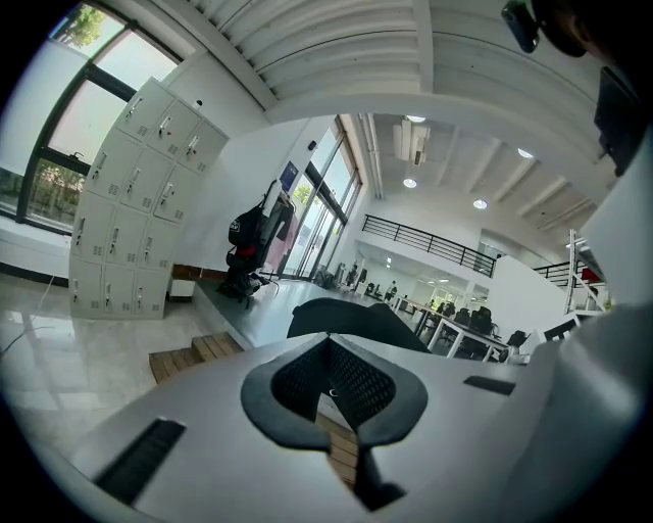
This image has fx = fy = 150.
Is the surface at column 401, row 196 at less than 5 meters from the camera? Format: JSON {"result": false}
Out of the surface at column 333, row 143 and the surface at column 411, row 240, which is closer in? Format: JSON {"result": "surface at column 333, row 143"}
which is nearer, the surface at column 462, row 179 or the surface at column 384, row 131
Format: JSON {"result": "surface at column 384, row 131"}
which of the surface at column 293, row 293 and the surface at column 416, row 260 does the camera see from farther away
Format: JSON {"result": "surface at column 416, row 260"}
